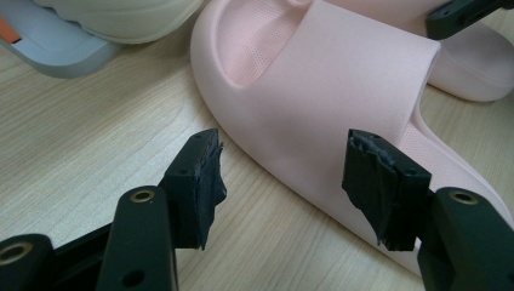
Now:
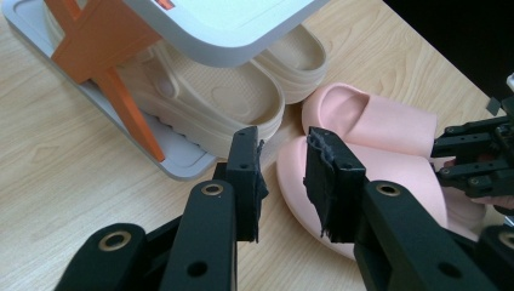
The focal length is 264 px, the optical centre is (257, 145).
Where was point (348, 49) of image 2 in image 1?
out of view
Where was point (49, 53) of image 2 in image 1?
out of view
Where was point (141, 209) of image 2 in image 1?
out of view
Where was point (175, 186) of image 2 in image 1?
[50, 84]
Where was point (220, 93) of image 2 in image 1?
out of view
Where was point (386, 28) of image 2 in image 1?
out of view
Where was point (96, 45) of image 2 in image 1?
out of view
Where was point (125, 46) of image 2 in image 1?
out of view
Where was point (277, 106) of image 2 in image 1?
out of view
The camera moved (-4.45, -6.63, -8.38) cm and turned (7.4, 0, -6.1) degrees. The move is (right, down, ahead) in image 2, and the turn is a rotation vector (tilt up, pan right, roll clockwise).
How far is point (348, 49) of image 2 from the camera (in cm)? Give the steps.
Same point in image 1: out of view, so can't triangulate
Estimated depth ≈ 42.1 cm
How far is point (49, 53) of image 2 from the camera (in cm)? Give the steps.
Same point in image 1: out of view, so can't triangulate
Estimated depth ≈ 24.9 cm
